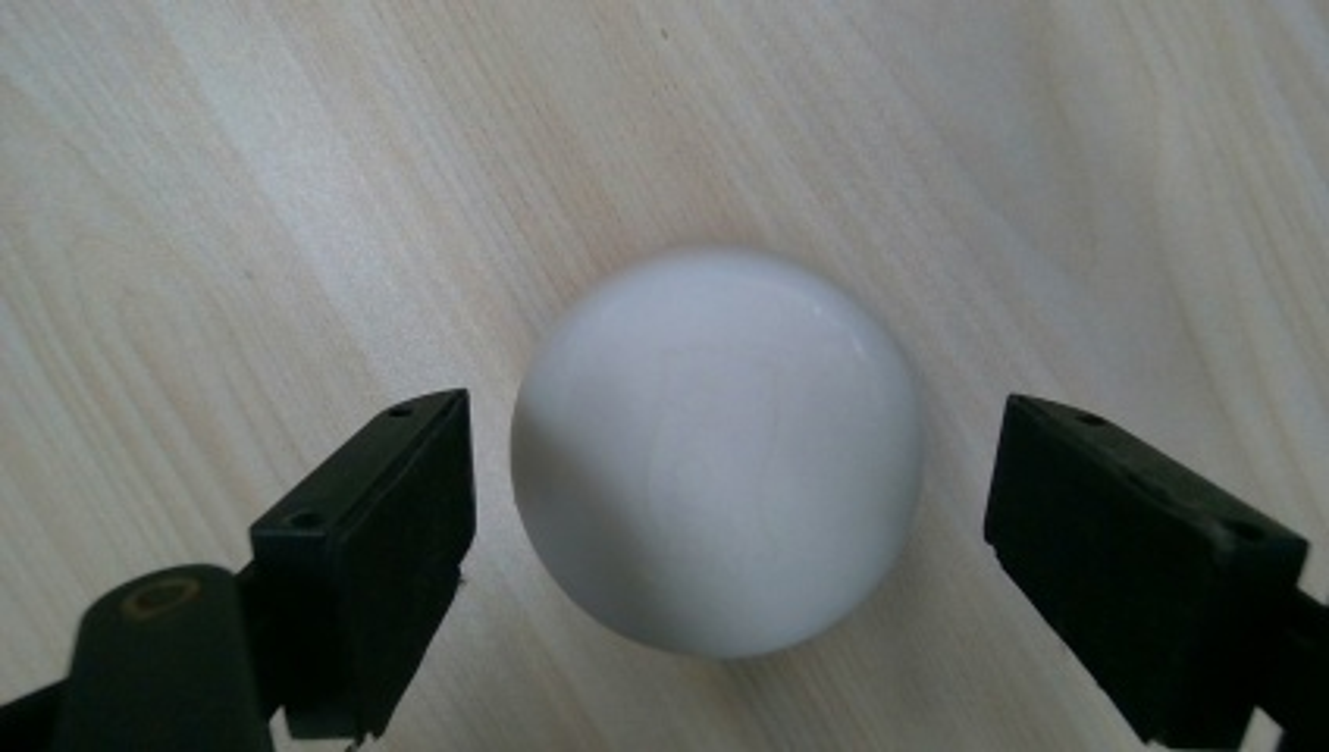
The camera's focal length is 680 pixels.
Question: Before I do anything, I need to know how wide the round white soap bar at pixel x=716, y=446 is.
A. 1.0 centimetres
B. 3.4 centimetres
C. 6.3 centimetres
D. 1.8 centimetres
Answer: C

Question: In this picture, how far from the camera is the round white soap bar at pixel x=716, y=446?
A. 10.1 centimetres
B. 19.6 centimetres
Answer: A

